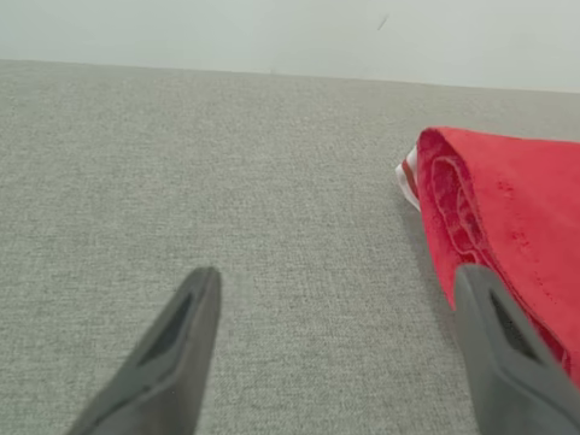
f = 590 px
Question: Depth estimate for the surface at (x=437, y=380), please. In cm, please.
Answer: 19.6

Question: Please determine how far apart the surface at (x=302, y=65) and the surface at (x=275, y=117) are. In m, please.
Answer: 0.331

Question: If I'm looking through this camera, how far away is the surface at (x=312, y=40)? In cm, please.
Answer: 64.3

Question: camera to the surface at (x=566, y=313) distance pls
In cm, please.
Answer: 17.8

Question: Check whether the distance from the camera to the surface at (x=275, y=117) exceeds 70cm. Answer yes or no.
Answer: No

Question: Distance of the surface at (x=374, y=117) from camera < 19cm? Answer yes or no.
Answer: No

